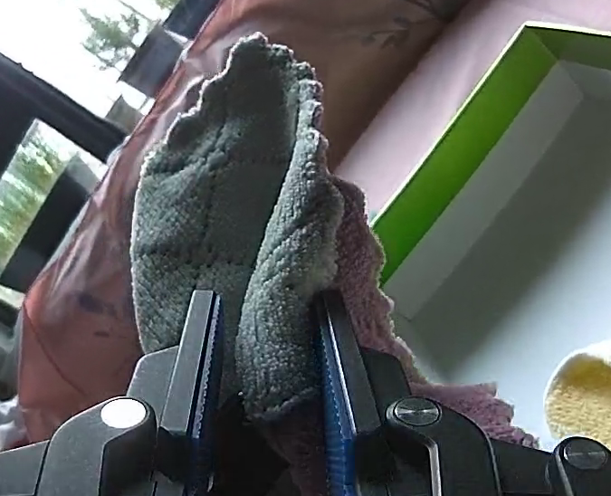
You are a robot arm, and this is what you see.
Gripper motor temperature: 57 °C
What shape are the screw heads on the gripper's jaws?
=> The screw heads are round.
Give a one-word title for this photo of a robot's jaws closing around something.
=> Grasp
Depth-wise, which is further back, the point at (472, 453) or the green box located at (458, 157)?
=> The green box located at (458, 157)
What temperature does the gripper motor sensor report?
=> The gripper motor temperature is 57 °C.
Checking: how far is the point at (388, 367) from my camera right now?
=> 98 mm
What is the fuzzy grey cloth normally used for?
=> Wiping and cleaning
